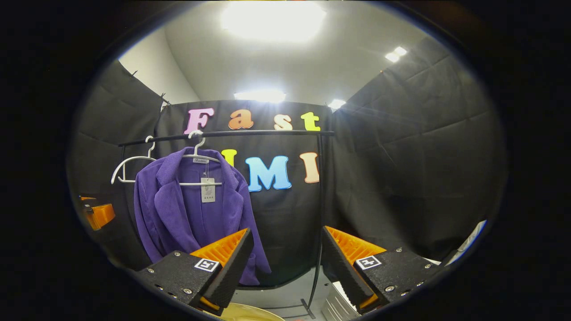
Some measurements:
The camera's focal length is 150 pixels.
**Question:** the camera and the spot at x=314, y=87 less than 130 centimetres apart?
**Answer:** No.

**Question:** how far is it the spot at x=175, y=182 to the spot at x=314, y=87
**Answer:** 293.3 centimetres.

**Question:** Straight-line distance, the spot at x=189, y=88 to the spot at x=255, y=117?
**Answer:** 195.3 centimetres.

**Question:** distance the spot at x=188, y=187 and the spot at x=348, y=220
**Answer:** 103.7 centimetres.

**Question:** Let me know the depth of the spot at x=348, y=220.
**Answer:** 92.9 centimetres.

